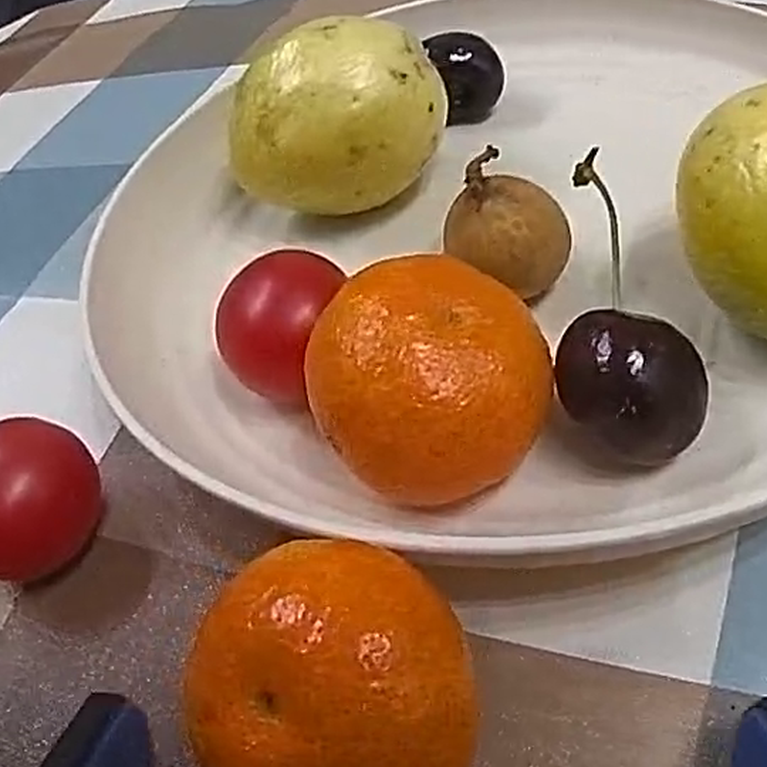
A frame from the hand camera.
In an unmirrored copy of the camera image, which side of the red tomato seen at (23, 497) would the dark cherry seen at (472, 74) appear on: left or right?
right
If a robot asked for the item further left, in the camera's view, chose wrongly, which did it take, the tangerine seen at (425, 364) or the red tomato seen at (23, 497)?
the tangerine
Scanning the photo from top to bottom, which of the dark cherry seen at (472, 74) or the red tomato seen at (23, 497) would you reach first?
the dark cherry
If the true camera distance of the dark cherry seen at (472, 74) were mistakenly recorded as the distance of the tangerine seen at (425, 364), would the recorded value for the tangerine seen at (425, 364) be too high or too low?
too high
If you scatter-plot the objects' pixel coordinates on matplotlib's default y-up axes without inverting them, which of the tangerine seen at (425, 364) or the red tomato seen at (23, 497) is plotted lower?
the tangerine
